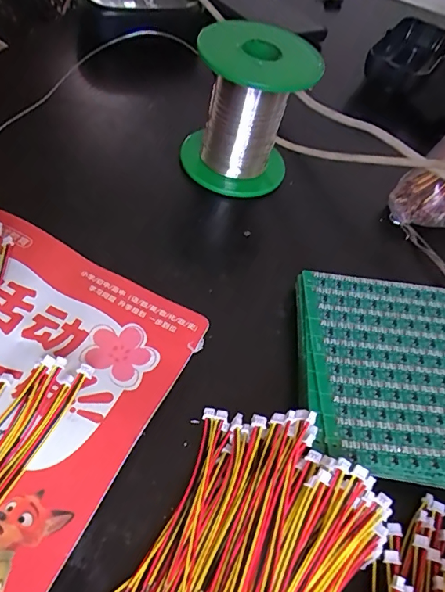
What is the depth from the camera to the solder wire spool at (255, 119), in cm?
26.2
